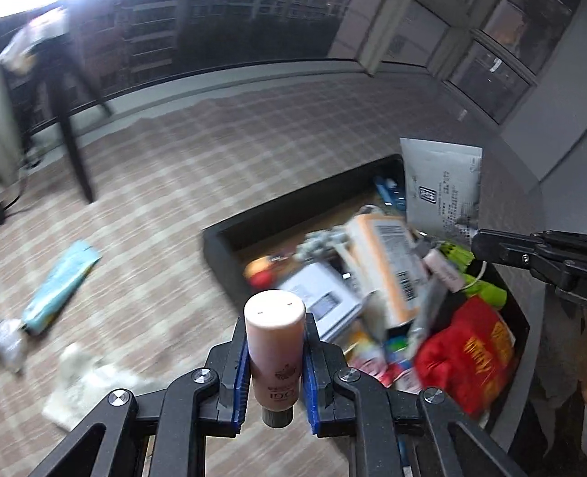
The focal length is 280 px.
- Locate a tripod leg with one point.
- 72,145
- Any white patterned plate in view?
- No.
- Let me know the depth of the white sachet at pixel 86,376. Use mm. Roughly is fine.
- 164mm.
